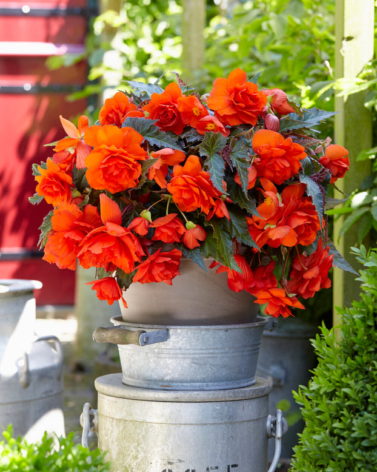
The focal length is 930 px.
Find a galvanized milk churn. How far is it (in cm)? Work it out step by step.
Position in the image: (184, 400)
Opposite edges: (86, 403), (280, 412)
Size in pixels = sqrt((280 - 86)^2 + (412 - 403)^2) = 194 px
Physical size ≈ 33.1 cm
Depth = focal length * physical size / size in pixels = 930 * 33.1 / 194 = 158.7 cm
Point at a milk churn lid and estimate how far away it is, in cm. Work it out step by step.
Position in the image: (196, 396)
Opposite edges: (96, 389), (268, 394)
Size in pixels = sqrt((268 - 96)^2 + (394 - 389)^2) = 172 px
Physical size ≈ 29.2 cm
Depth = focal length * physical size / size in pixels = 930 * 29.2 / 172 = 157.9 cm
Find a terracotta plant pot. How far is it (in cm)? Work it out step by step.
Position in the image: (189, 300)
Opposite edges: (120, 303), (254, 298)
Size in pixels = sqrt((254 - 120)^2 + (303 - 298)^2) = 134 px
Physical size ≈ 23.1 cm
Depth = focal length * physical size / size in pixels = 930 * 23.1 / 134 = 160.3 cm
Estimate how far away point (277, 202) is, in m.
1.50
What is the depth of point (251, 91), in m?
1.51
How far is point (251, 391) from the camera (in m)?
1.59
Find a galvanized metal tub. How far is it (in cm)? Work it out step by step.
Position in the image: (186, 354)
Opposite edges: (94, 338), (257, 357)
Size in pixels = sqrt((257 - 94)^2 + (357 - 338)^2) = 164 px
Physical size ≈ 27.9 cm
Depth = focal length * physical size / size in pixels = 930 * 27.9 / 164 = 158.2 cm
